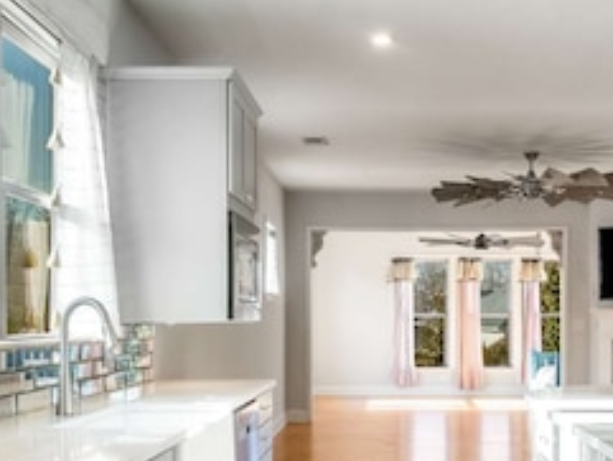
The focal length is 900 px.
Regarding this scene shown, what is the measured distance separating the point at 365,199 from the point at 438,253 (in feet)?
12.9

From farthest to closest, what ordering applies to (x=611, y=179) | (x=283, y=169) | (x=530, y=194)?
(x=283, y=169) → (x=530, y=194) → (x=611, y=179)

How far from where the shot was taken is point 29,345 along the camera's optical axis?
9.73 ft

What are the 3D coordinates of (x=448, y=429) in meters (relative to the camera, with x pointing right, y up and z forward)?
(1.48, -2.06, 9.13)

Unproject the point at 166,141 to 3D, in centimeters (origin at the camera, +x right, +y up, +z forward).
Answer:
(-55, 35, 379)

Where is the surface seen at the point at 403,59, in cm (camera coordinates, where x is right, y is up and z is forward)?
(54, 92, 503)

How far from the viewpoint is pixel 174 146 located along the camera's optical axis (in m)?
3.79

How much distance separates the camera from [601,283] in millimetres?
9265

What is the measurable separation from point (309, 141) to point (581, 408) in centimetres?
462

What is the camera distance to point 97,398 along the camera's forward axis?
133 inches

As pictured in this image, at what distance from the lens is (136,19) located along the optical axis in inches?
171

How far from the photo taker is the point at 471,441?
814cm

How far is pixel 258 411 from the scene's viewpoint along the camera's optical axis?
3803mm

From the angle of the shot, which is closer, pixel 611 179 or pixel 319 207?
pixel 611 179

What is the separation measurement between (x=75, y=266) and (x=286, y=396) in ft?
21.4

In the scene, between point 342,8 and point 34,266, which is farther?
point 342,8

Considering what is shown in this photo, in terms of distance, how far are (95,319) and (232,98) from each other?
3.46ft

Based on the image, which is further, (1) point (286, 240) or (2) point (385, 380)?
(2) point (385, 380)

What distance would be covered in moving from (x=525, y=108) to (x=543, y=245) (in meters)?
7.17

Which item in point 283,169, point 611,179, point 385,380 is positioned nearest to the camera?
point 611,179

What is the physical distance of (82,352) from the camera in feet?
11.1

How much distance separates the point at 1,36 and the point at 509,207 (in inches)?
294

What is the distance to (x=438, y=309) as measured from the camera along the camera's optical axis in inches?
535
